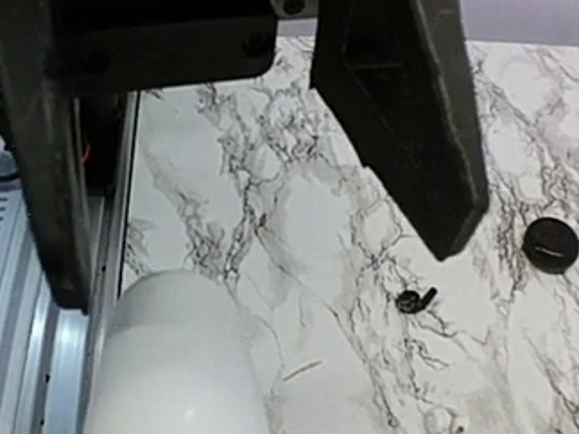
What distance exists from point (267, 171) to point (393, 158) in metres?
0.42

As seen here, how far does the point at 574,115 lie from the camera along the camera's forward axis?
628mm

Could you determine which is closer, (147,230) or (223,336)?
(223,336)

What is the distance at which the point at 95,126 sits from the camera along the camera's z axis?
0.53 m

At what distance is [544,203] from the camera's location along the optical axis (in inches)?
20.79

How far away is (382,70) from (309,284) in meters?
0.32

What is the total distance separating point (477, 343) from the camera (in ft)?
1.39

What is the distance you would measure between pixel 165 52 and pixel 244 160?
15.38 inches

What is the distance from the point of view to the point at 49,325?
398 millimetres

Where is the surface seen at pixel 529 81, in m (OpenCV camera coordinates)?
(0.279, -0.147, 0.664)

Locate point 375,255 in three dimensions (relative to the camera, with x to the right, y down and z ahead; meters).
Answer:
(0.066, 0.029, 0.471)

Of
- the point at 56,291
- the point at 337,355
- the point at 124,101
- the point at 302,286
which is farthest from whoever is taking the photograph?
the point at 124,101

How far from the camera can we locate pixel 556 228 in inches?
19.05

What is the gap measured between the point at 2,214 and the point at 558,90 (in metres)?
0.59

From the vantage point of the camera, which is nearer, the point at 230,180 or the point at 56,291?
the point at 56,291

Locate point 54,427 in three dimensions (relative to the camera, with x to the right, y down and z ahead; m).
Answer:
(-0.140, 0.133, 0.349)

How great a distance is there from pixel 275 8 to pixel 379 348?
31.0 cm

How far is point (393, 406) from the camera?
1.266ft

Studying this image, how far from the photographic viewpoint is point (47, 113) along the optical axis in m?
0.08

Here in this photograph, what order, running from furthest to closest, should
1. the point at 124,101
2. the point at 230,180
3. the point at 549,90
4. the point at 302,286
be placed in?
the point at 549,90 > the point at 124,101 > the point at 230,180 > the point at 302,286

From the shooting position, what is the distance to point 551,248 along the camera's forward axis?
18.59 inches

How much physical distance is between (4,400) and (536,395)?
0.35 metres

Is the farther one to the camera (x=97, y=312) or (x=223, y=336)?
(x=97, y=312)
